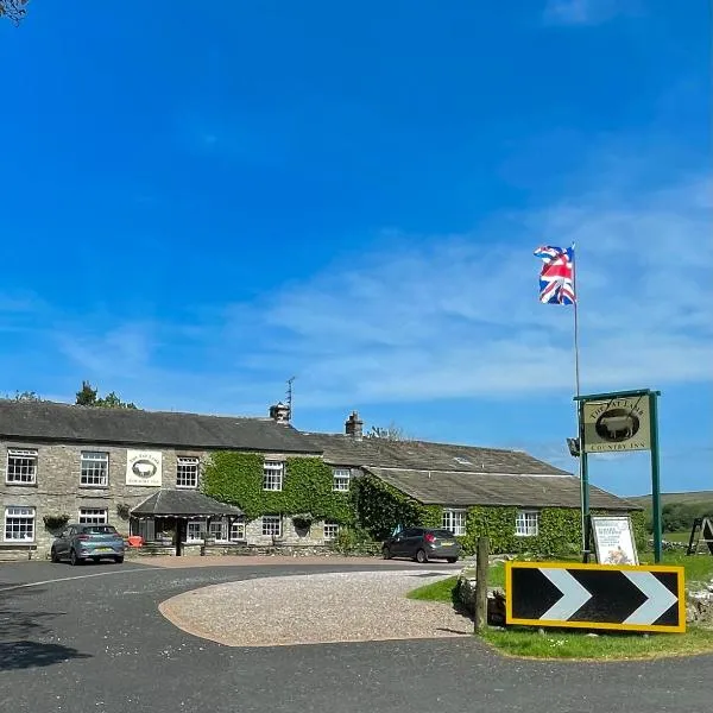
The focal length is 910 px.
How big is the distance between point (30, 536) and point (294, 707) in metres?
36.3

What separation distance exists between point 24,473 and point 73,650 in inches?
1276

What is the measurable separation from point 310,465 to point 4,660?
37.8 m

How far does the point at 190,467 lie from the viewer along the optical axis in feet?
149

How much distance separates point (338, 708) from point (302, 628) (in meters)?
5.90

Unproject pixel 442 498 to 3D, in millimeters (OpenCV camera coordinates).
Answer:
(4341, 7156, 45719)

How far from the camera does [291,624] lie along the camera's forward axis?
14344mm

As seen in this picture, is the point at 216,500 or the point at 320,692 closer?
the point at 320,692

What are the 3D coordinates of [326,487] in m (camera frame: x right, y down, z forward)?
(-1.61, 7.00, 48.34)

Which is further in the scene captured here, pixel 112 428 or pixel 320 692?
pixel 112 428

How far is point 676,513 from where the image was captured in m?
64.4

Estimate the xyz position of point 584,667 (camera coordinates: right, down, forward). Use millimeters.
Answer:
(2581, 3524, 10289)

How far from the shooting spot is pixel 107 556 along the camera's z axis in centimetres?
3278

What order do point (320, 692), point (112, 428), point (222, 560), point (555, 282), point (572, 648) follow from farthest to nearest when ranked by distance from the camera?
1. point (112, 428)
2. point (222, 560)
3. point (555, 282)
4. point (572, 648)
5. point (320, 692)

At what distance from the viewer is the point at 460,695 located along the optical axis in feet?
28.7

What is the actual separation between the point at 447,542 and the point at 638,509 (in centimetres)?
2034

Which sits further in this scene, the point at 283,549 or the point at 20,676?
the point at 283,549

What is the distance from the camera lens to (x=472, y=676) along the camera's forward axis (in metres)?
9.74

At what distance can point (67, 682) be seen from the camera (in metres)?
9.18

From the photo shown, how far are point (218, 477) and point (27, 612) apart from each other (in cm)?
2948

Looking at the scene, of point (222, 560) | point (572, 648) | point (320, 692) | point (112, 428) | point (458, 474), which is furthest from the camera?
point (458, 474)

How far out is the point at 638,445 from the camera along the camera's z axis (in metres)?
17.8

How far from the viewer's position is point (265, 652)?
11.4m
